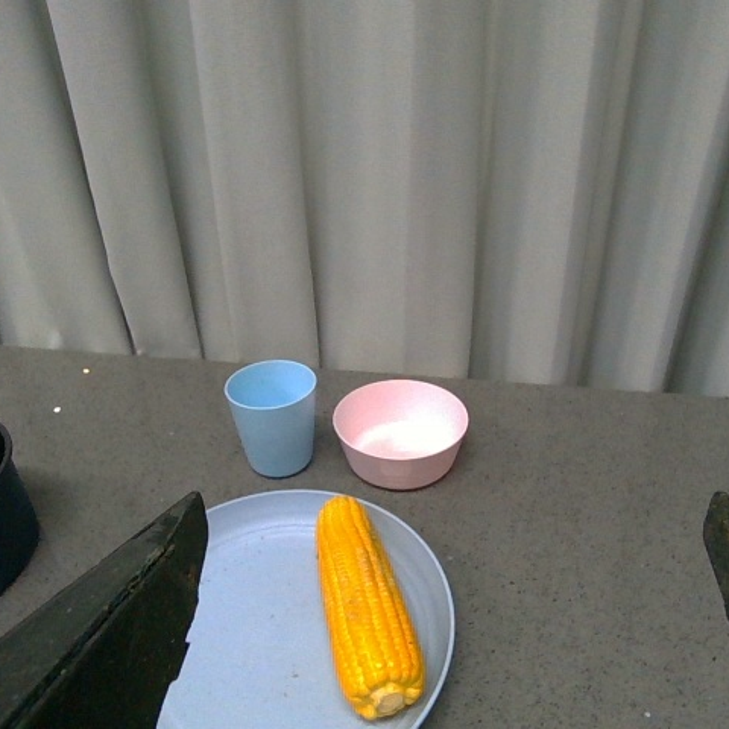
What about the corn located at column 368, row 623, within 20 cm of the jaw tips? no
